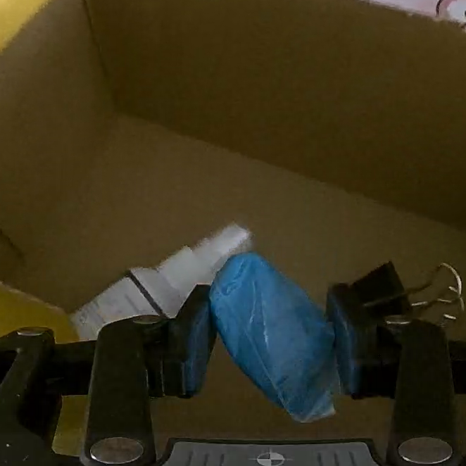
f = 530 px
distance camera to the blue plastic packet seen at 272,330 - 124mm
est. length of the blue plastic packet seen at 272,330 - 43mm
